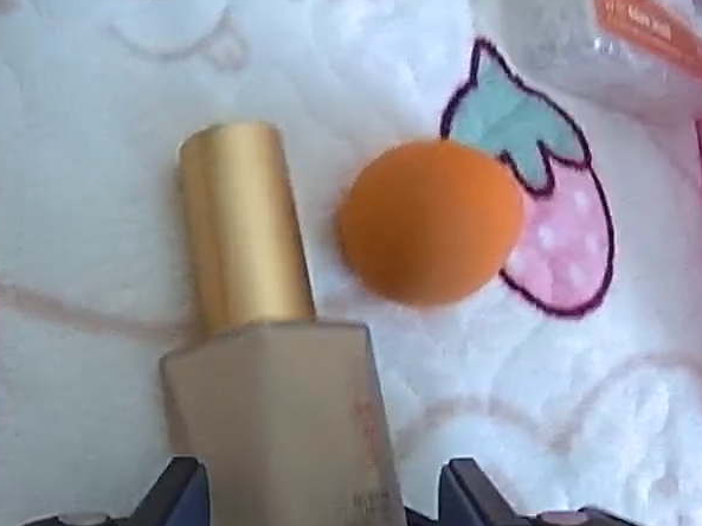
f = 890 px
If the arm was aimed at the orange sponge but stopped at the beige foundation bottle at x=277, y=418, on which side of its target did it miss, right or left?
left
Someone told to hand over the right one of the orange sponge and the beige foundation bottle at x=277, y=418, as seen in this photo, gives the orange sponge. Was that wrong?
no
